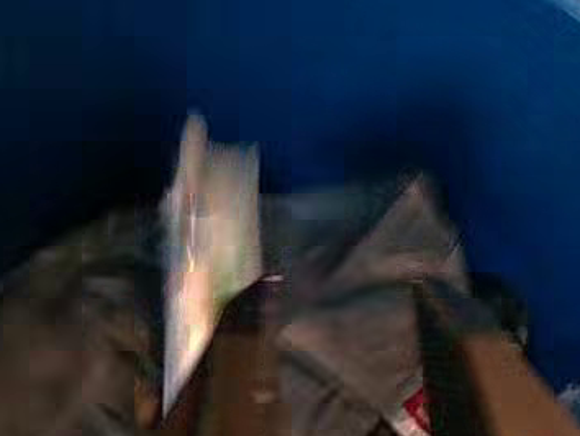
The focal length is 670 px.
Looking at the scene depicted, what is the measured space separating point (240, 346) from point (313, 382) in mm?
102

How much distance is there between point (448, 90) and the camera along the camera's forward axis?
24.2cm

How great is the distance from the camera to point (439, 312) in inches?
3.67

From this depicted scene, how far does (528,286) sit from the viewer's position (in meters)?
0.270

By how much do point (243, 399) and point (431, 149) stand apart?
19.5cm

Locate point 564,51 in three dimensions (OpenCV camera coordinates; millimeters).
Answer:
(93, -56, 224)

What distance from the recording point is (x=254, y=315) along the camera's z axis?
0.300 feet

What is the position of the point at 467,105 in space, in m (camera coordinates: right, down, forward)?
(0.065, -0.042, 0.244)

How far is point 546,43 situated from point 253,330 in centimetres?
18.0

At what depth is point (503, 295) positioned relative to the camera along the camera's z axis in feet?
0.889

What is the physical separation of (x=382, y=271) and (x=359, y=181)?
2.35 inches

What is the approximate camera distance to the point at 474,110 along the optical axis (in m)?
0.245

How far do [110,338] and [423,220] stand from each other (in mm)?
118

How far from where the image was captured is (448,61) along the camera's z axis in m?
0.235

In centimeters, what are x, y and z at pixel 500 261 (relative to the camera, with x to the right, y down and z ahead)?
(8.6, 1.8, 27.3)

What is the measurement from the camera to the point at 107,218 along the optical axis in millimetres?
229

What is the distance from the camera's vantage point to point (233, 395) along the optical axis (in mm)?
78

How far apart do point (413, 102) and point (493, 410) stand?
18.6 centimetres
